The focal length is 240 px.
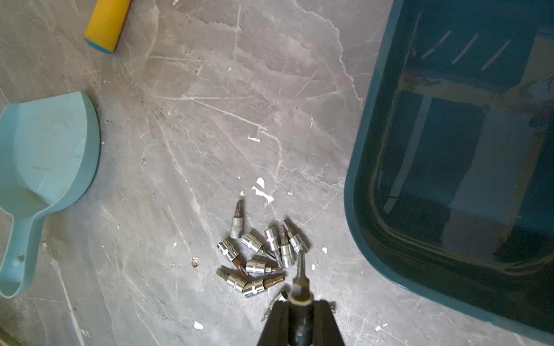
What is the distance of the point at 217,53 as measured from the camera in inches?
9.82

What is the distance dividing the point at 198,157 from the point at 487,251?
10.33 inches

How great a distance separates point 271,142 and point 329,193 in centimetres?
7.0

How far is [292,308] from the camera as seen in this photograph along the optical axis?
0.281ft

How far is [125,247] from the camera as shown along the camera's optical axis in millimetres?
280

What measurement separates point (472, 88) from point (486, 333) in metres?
0.17

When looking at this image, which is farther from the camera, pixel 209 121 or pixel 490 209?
pixel 209 121

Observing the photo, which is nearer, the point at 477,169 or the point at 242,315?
the point at 477,169

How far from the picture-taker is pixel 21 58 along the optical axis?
342 millimetres

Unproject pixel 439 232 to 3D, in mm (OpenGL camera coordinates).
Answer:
(127, -43, -177)

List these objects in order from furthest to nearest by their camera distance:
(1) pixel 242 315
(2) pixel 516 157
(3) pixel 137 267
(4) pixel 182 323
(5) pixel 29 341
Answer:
(5) pixel 29 341, (3) pixel 137 267, (4) pixel 182 323, (1) pixel 242 315, (2) pixel 516 157

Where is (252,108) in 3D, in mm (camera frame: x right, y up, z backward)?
(-23, 58, -236)

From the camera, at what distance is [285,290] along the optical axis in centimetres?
21.9

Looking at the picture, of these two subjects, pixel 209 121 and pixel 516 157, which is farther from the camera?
pixel 209 121

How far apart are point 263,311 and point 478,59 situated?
26.8 cm

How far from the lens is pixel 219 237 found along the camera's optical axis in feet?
0.80

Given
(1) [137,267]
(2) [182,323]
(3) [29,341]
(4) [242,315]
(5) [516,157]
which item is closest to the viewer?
(5) [516,157]

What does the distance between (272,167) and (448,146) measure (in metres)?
0.15

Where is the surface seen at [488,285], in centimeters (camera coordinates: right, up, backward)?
(14.9, -7.4, -15.6)

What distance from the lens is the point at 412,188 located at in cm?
18.4

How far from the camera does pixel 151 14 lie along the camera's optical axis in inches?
10.89

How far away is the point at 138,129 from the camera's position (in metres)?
0.28

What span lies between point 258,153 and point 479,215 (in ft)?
0.61
